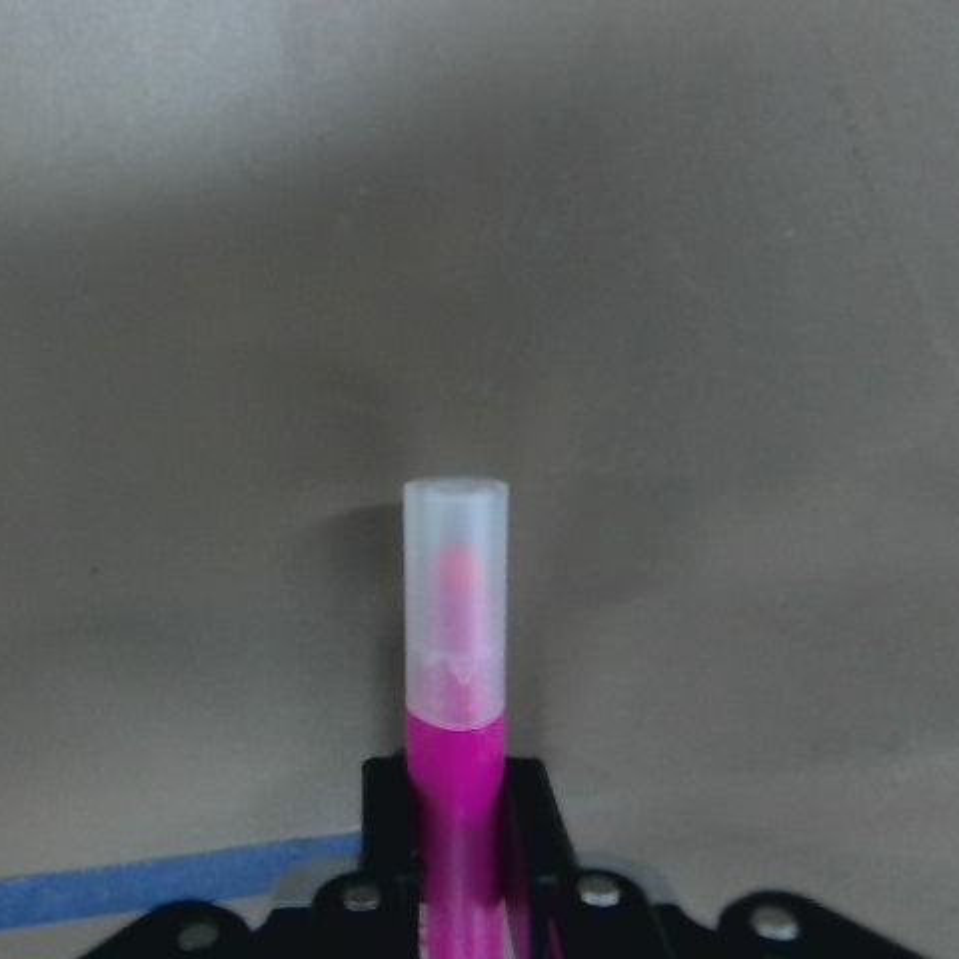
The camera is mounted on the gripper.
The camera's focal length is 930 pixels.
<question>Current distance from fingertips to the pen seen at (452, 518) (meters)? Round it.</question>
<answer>Estimated at 0.06 meters.</answer>
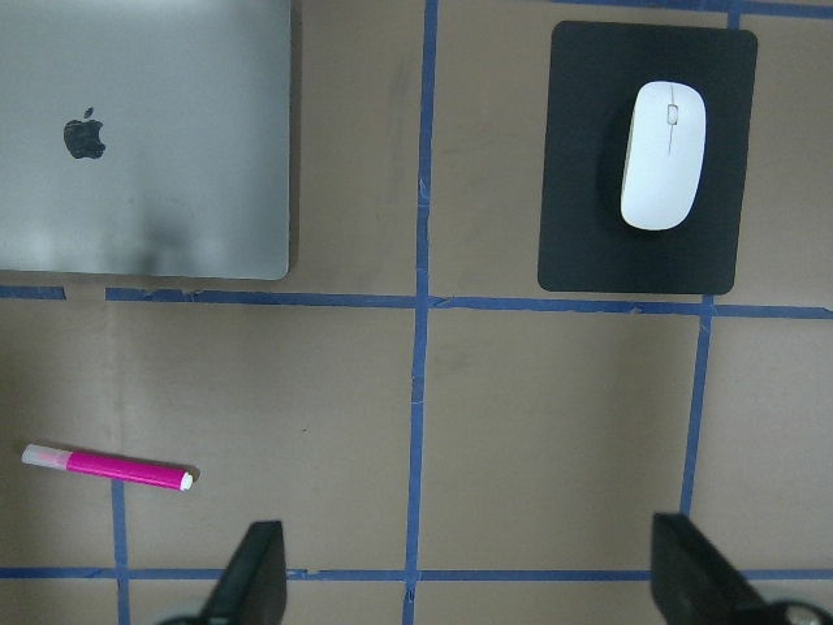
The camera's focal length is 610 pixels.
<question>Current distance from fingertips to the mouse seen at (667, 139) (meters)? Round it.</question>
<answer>Estimated at 0.38 meters.</answer>
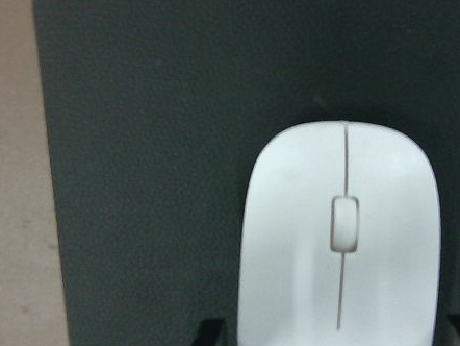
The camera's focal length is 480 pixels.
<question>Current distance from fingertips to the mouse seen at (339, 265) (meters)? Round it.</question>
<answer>Estimated at 0.04 meters.</answer>
